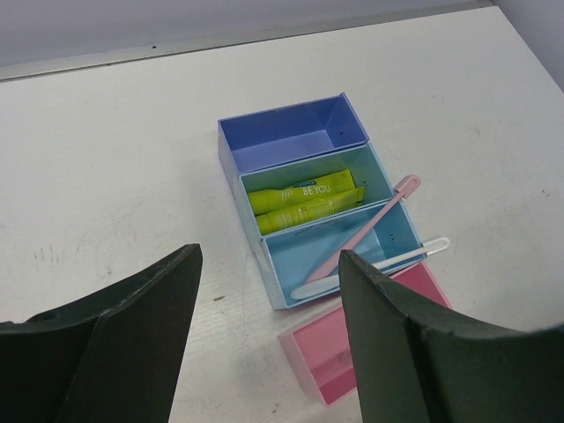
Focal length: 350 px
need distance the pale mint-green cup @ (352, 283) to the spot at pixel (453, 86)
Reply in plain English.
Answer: I can't see the pale mint-green cup here.
Point to a white toothbrush, then give the depth in cm.
Answer: (388, 261), 37.6 centimetres
Which is nearer in depth, the pink toothbrush or the spot at pixel (453, 42)? Reply in plain English.
Answer: the pink toothbrush
